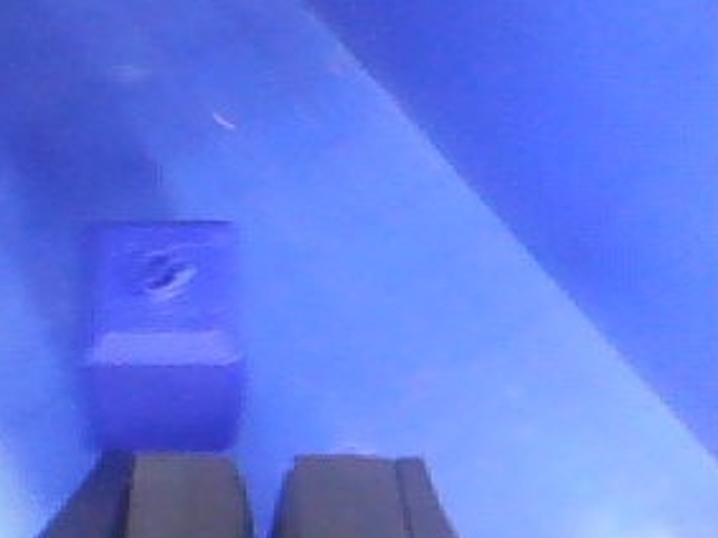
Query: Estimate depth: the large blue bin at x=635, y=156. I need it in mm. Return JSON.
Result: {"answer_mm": 373}
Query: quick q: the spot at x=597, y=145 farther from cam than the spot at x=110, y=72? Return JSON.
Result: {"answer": false}
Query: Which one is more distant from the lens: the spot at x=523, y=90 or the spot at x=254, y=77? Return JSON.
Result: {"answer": "spot at x=254, y=77"}
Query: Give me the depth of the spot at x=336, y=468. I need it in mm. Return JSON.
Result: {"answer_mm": 113}
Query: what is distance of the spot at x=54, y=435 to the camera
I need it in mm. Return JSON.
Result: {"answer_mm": 386}
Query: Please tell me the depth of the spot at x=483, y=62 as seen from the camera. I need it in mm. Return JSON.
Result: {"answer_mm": 412}
